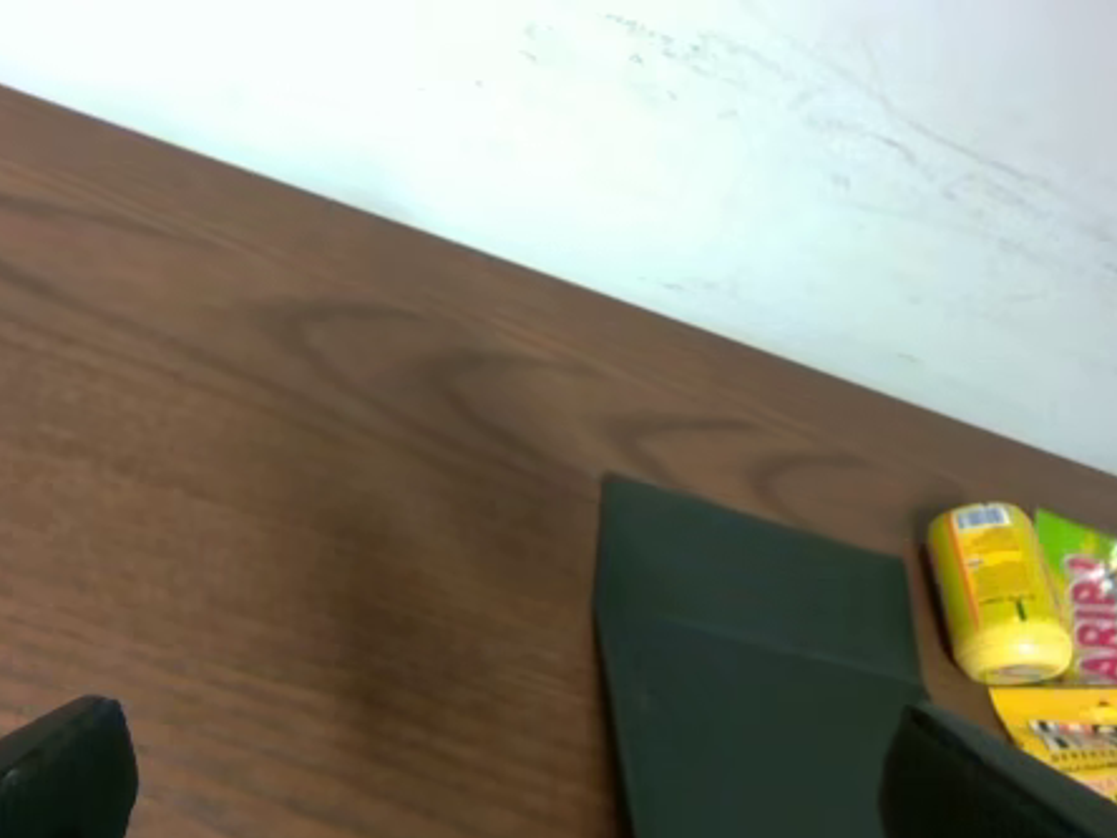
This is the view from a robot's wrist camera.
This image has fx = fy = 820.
1. dist the yellow snack packet at (1108, 733) to the yellow roll at (1002, 605)? Give it in cm.
9.5 centimeters
2. Whats the length of the yellow roll at (1002, 605)
Give it in cm.
10.1 centimeters
3. The yellow snack packet at (1108, 733) — depth? Give it in cm.
44.8 centimeters
